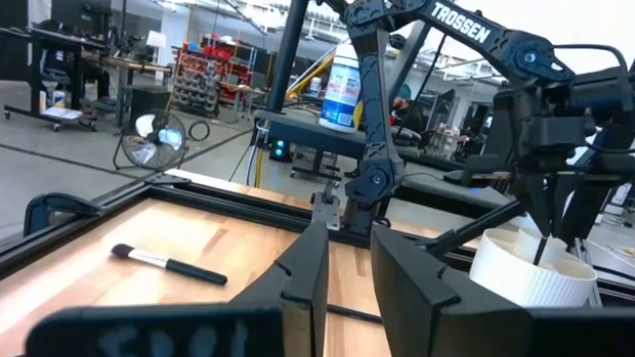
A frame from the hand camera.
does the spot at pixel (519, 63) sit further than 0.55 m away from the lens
no
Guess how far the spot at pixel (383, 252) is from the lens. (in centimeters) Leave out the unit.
8.7
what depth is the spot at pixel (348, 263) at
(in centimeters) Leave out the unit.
50.0
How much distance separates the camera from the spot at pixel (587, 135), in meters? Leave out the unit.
0.356
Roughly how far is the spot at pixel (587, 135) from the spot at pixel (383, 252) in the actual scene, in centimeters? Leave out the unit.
39.4
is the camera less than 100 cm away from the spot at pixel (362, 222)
yes
